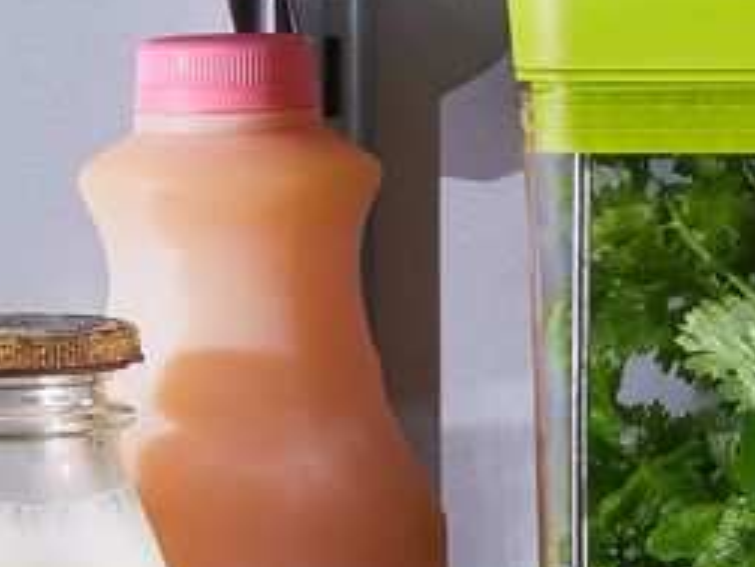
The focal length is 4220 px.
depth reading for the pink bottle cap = 919mm.
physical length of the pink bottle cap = 39mm.
